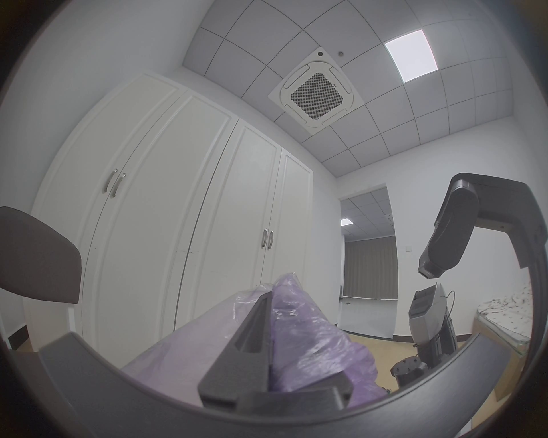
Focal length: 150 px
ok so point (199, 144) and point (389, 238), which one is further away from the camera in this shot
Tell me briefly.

I think point (389, 238).

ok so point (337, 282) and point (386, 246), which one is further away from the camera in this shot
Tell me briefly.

I think point (386, 246).

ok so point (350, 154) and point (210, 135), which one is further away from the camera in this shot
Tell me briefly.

I think point (350, 154).

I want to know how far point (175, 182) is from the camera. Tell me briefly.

Estimated at 1.9 ft.

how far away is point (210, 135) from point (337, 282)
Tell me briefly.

8.7 ft or so.

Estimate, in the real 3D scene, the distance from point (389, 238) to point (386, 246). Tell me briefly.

Roughly 1.2 ft.

